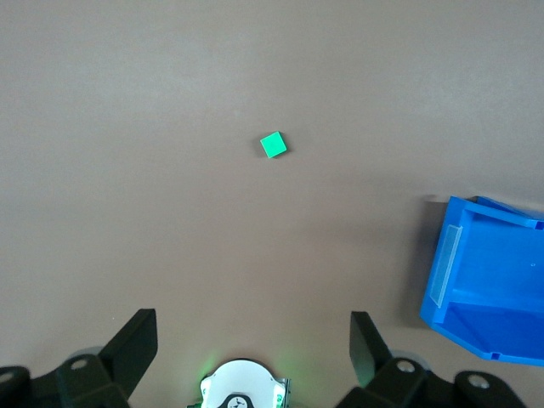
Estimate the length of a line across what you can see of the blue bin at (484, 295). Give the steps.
Physical size ≈ 25.4 cm
Opposite edges: (480, 356), (498, 202)
Size in pixels = √((498 - 480)² + (356 - 202)²) = 155 px
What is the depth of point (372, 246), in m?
0.63
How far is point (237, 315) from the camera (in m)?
0.68
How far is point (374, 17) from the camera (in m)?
0.54
